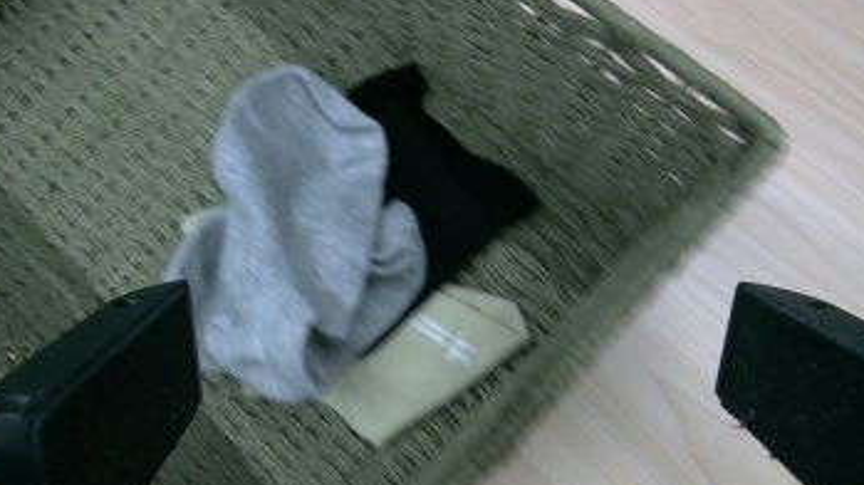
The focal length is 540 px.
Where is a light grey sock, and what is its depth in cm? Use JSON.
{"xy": [300, 258], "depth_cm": 20.6}
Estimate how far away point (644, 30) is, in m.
0.158
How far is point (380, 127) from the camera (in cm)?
24.0
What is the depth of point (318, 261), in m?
0.213
